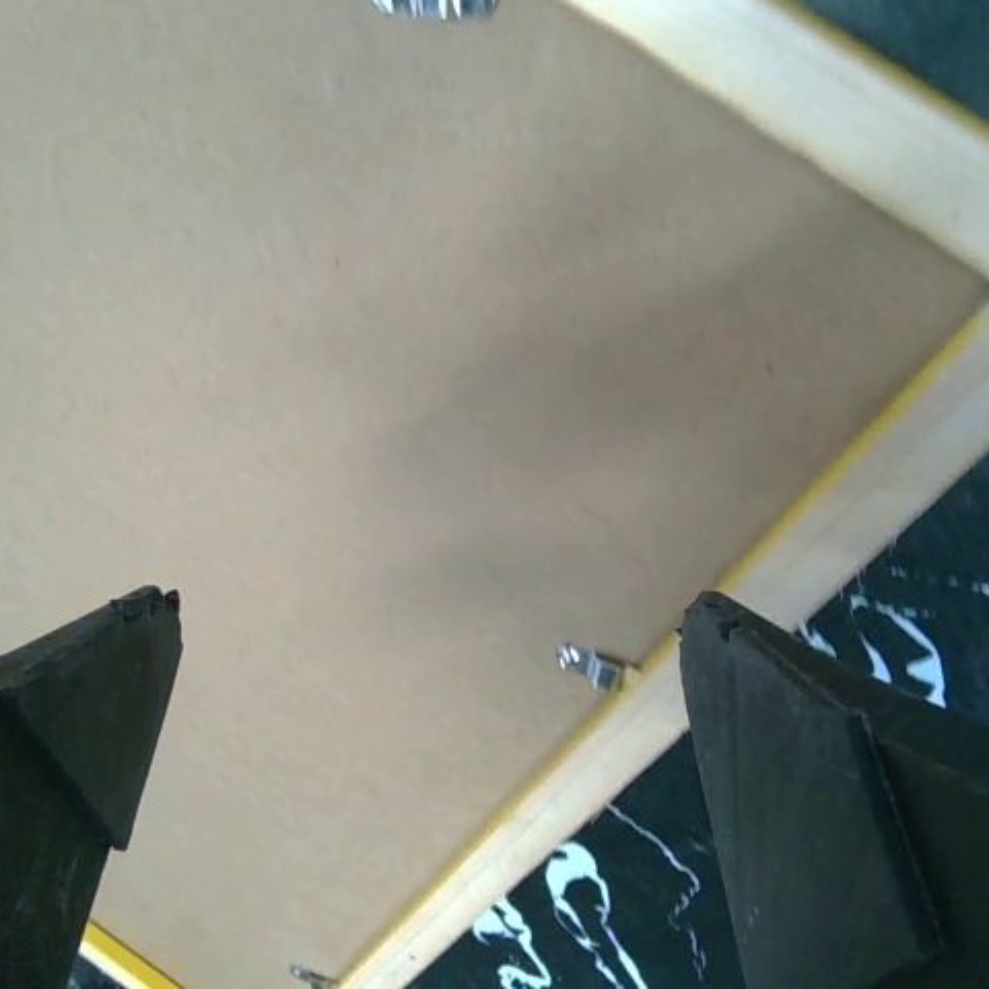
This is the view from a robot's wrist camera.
Prompt: Robot, how far forward along the tool axis is the board at (x=355, y=320) from your fingertips (inches)? Format: JSON
Response: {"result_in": 3.0}

Prompt: Should the end effector go left or right so it's aligned with the board at (x=355, y=320)? Format: JSON
Response: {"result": "left"}

